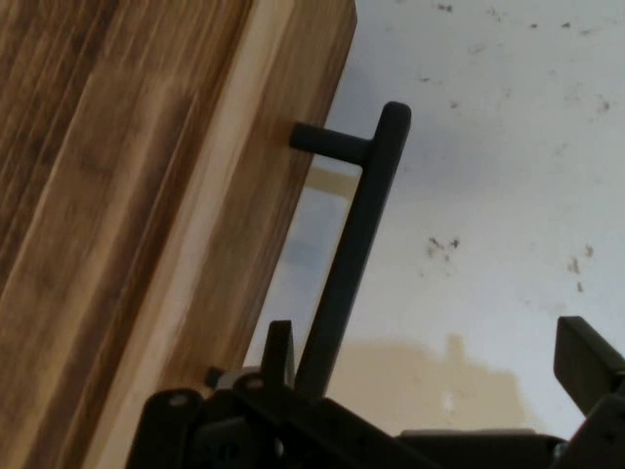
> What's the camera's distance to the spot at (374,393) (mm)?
329 millimetres.
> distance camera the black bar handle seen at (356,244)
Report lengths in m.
0.276 metres.
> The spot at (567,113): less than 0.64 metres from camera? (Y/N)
Y.
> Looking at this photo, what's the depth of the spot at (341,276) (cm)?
27.4 centimetres.
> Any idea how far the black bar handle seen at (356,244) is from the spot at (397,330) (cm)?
8.1 centimetres.
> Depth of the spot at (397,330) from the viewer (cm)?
33.4 centimetres.
